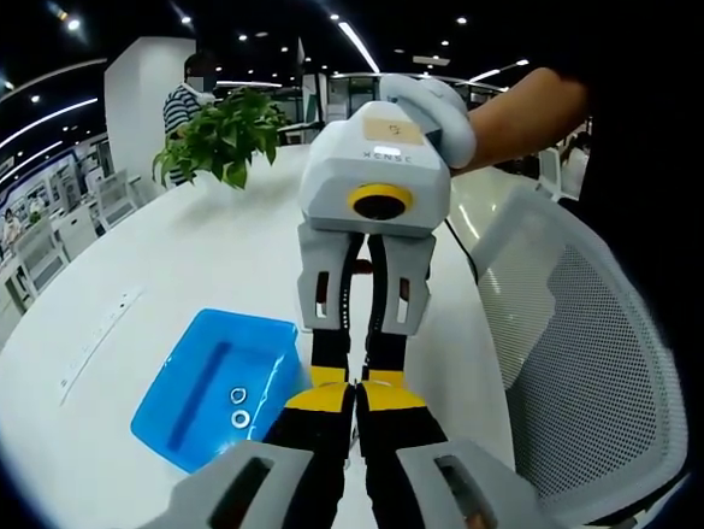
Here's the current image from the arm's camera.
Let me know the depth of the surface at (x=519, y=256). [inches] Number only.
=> 12.6
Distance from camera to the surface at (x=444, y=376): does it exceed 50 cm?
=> Nope
